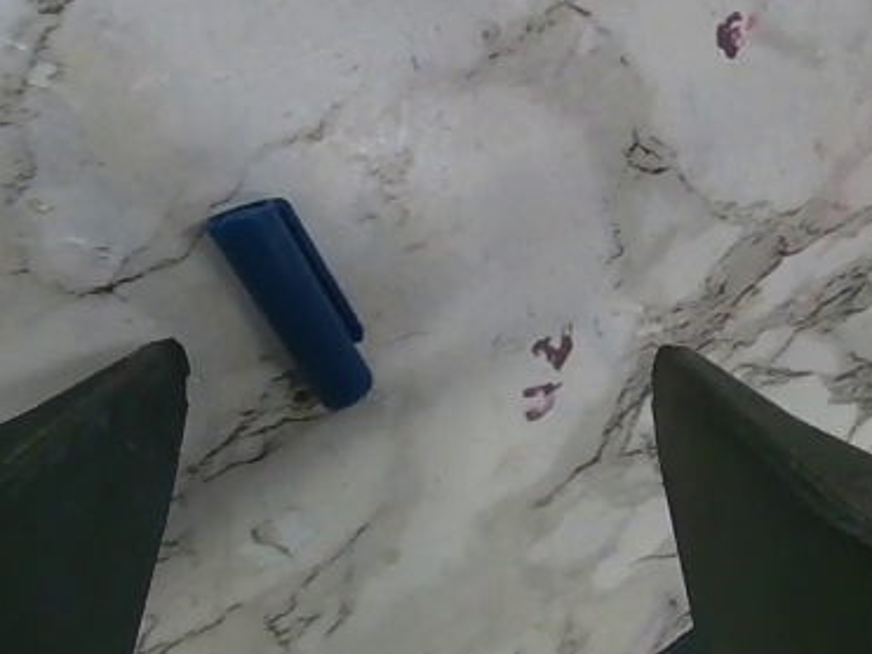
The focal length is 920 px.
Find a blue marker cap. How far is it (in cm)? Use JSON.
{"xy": [292, 299], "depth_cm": 16.0}
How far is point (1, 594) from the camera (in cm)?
8.9
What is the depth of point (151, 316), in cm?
15.6
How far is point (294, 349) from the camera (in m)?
0.164
